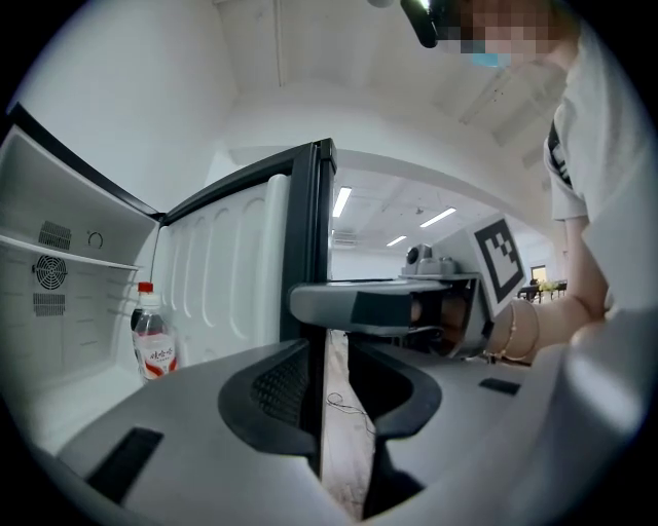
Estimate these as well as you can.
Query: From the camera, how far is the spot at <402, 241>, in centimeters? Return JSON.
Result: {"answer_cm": 505.6}
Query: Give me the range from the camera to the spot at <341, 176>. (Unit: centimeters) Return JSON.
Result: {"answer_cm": 268.6}
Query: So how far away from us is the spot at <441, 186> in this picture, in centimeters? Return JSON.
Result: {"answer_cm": 141.9}
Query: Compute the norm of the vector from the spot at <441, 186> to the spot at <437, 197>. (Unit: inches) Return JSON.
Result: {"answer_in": 83.4}
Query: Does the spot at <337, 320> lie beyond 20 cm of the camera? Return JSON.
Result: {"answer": false}
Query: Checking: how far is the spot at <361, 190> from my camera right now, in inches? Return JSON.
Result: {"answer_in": 120.3}
